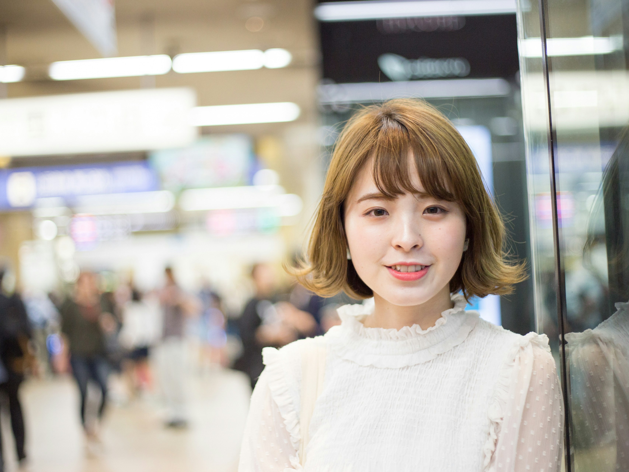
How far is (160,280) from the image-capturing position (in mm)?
17274

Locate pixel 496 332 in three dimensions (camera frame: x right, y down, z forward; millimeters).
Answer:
(339, 179, 1091)

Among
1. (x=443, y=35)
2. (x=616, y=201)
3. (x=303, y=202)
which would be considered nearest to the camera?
(x=616, y=201)

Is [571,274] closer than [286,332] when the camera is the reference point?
Yes

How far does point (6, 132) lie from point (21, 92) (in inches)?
105

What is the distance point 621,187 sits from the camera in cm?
98

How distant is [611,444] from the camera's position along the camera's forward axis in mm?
1019

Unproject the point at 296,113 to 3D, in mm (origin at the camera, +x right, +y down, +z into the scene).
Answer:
(-230, -1544, 7422)

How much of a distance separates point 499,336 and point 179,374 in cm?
666

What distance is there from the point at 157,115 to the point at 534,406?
139 inches

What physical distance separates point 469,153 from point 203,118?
6.47 meters

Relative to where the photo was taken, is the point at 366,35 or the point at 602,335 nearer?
the point at 602,335

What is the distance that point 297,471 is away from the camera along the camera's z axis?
1065 millimetres

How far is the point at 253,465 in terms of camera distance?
111 centimetres

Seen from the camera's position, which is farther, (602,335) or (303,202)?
(303,202)

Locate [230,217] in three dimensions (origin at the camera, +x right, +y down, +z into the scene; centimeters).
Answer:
(-183, -40, 1281)

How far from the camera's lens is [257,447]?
111 centimetres

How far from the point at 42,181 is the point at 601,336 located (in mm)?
5223

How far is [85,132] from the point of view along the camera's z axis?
3.85 m

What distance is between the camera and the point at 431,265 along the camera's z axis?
1.05 metres

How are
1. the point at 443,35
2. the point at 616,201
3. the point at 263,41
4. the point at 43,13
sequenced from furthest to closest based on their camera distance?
the point at 263,41
the point at 43,13
the point at 443,35
the point at 616,201

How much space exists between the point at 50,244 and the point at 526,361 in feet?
52.4

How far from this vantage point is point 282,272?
14.7m
